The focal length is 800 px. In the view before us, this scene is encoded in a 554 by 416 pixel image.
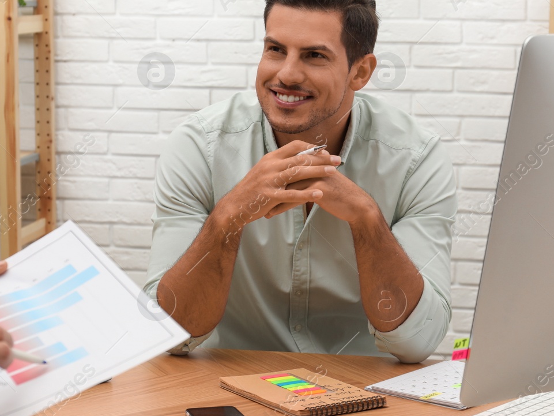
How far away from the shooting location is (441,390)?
1194 millimetres

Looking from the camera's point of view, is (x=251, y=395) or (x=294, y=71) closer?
(x=251, y=395)

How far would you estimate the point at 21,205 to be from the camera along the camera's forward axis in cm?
250

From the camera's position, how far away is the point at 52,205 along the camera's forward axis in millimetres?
2623

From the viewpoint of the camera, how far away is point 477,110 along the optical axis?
246cm

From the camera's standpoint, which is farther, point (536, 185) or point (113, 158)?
point (113, 158)

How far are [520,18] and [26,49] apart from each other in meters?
1.56

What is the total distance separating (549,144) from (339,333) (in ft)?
3.09

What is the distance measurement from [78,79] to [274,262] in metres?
1.25

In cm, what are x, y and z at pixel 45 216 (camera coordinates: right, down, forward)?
(-76, 3, 262)

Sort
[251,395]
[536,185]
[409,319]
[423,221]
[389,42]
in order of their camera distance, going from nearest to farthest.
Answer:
1. [536,185]
2. [251,395]
3. [409,319]
4. [423,221]
5. [389,42]

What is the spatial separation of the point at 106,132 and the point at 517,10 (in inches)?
52.5

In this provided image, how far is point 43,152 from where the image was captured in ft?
8.48

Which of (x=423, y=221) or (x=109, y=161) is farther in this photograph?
(x=109, y=161)

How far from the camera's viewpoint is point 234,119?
1720 mm

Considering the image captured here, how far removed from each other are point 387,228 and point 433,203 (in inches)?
8.5

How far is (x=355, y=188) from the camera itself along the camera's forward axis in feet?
4.82

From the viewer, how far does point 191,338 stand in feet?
4.58

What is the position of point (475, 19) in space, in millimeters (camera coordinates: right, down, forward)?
(600, -568, 2410)

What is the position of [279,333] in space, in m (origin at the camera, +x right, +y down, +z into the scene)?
(0.00, 0.26, 1.66)

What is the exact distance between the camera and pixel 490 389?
35.0 inches

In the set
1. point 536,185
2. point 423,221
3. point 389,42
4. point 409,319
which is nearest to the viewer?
point 536,185

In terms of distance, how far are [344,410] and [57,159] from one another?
5.84ft
